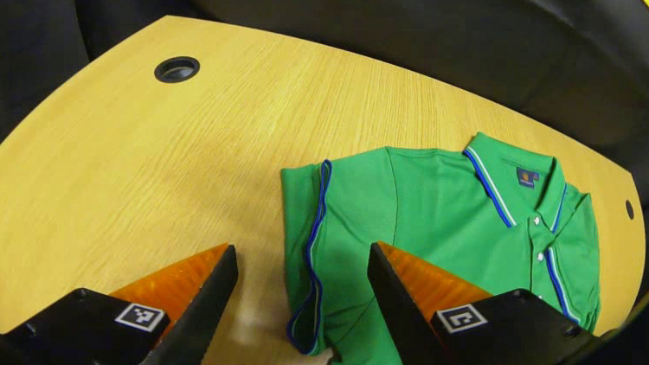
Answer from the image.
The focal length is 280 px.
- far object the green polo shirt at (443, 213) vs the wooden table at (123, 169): the green polo shirt
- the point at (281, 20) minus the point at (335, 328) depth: 17.0 centimeters
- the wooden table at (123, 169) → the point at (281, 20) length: 30.5 centimeters
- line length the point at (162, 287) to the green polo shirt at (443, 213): 20.8 centimeters
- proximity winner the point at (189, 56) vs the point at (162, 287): the point at (162, 287)
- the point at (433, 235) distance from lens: 20.5 centimeters
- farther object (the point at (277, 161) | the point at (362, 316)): the point at (277, 161)
